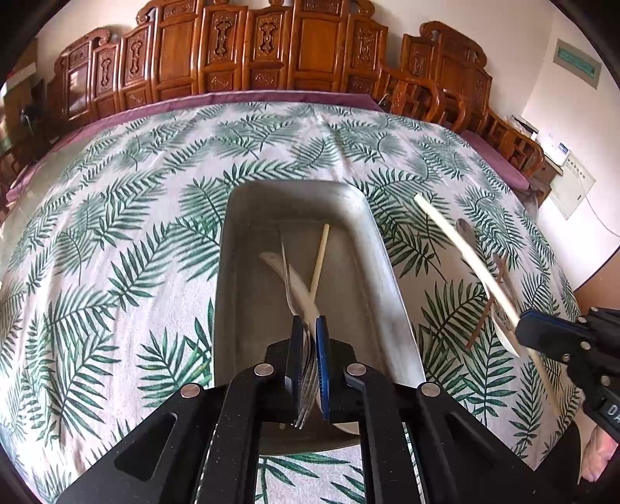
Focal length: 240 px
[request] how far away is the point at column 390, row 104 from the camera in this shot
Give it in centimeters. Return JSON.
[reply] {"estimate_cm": 86.4}
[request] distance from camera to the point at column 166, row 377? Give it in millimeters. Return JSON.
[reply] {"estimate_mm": 147}
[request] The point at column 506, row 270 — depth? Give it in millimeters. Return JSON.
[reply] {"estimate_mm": 264}
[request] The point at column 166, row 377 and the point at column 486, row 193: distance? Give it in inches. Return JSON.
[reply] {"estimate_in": 23.4}
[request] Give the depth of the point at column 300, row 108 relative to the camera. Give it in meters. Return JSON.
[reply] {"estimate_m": 0.472}
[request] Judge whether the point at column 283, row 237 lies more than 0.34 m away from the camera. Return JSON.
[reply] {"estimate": false}
